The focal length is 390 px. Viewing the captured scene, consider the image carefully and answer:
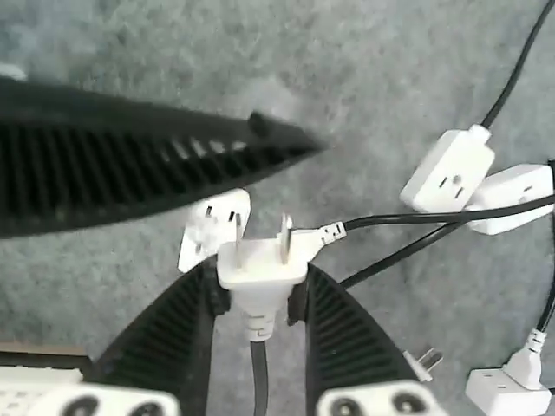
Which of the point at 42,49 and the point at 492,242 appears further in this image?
the point at 492,242

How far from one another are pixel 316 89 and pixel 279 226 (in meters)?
0.080

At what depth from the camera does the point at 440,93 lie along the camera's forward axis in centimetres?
22.7

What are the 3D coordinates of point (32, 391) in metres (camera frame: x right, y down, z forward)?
(-0.140, 0.101, 0.216)

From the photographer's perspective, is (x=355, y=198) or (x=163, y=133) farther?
(x=355, y=198)

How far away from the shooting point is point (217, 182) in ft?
0.294

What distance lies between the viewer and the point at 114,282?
0.222 m

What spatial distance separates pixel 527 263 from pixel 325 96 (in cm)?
18.0

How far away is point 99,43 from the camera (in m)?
0.192

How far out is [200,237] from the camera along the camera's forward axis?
8.13 inches

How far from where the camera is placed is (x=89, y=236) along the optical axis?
214 millimetres

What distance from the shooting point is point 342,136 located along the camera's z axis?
222mm

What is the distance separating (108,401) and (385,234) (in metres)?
0.195

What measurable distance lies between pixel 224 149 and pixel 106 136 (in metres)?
0.024

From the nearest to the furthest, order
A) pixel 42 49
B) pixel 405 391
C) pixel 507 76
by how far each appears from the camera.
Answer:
1. pixel 405 391
2. pixel 42 49
3. pixel 507 76

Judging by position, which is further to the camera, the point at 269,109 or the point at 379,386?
the point at 269,109

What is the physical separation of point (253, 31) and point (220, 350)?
0.607 ft

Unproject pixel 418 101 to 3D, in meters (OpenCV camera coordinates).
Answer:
(0.076, -0.061, 0.225)

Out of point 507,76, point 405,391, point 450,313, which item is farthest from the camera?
point 450,313

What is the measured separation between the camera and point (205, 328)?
0.328 ft

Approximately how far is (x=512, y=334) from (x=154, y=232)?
0.830 ft

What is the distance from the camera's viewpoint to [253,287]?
11.4 cm

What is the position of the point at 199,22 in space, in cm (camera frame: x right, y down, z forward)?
(-4.3, -9.4, 19.7)
